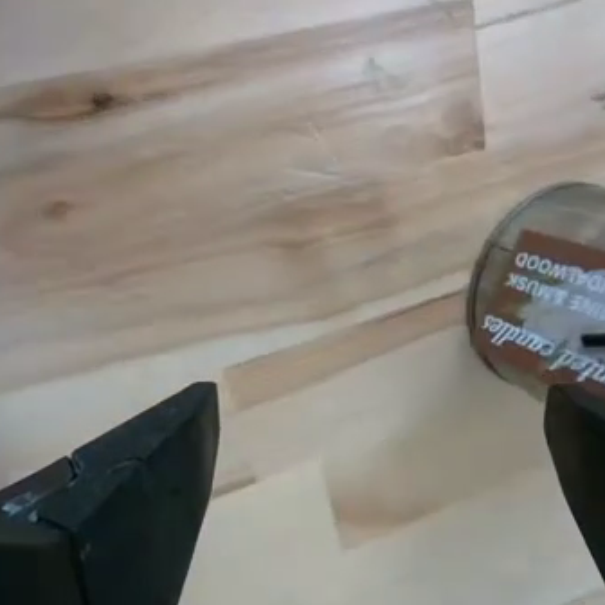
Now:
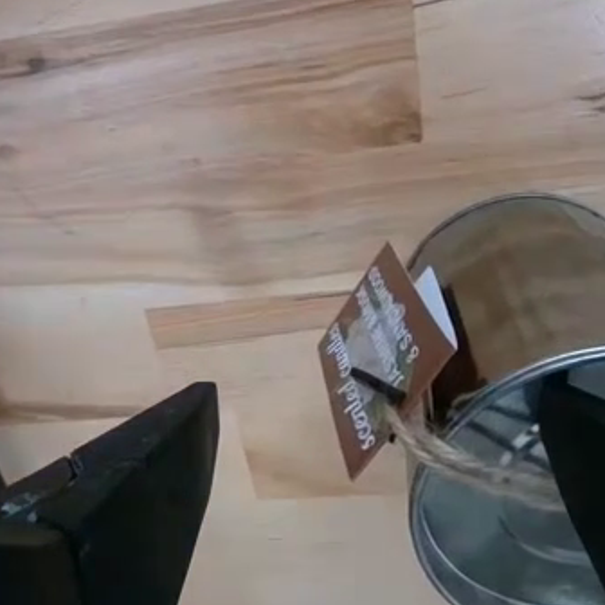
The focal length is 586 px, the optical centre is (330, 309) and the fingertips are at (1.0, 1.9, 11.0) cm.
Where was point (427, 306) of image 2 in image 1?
out of view
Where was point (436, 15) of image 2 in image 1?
[493, 35]
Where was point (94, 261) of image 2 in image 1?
[164, 325]
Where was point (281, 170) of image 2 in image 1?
[366, 191]
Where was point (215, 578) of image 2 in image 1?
out of view
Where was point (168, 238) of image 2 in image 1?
[253, 281]
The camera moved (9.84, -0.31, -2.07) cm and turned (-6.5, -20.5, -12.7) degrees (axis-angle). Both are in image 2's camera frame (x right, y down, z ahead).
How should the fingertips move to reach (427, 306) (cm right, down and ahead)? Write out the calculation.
Same point in image 1: out of view, so can't triangulate
Depth by eye: about 11.8 cm
Right of the camera = (x - centre x) * depth / focal length = (427 - 330) * 11.8 / 586 = 2.0 cm
Down from the camera = (y - centre y) * depth / focal length = (306 - 309) * 11.8 / 586 = -0.1 cm
From the fingertips = (right, down, depth) - fingertips = (2.0, -0.1, 11.8) - (1.0, 1.9, 11.0) = (1.0, -2.0, 0.8) cm
Would the fingertips close on that exact spot? maybe
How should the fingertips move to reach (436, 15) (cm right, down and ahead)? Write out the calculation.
Same point in image 1: (493, 35)
Lens distortion: small
Without the rotation = (493, 35) rotated by (6.5, 20.5, 12.7) degrees = (867, -41)
Shift in x = 867 - 436 = 431 px
Pixels from centre = 867 - 330 = 537 px
Depth = (focal length * move right - pixels from centre * move ahead) / shift = (586 * 9.84 - 537 * (-2.07)) / 431 = (5766.24 - (-1111.59)) / 431 = 6877.83 / 431 = 16.0 cm
Right of the camera = (x - centre x) * depth / focal length = (436 - 330) * 16.0 / 586 = 2.9 cm
Down from the camera = (y - centre y) * depth / focal length = (15 - 309) * 16.0 / 586 = -8.0 cm
From the fingertips = (right, down, depth) - fingertips = (2.9, -8.0, 16.0) - (1.0, 1.9, 11.0) = (1.9, -9.9, 5.0) cm
Would the fingertips close on that exact spot? no
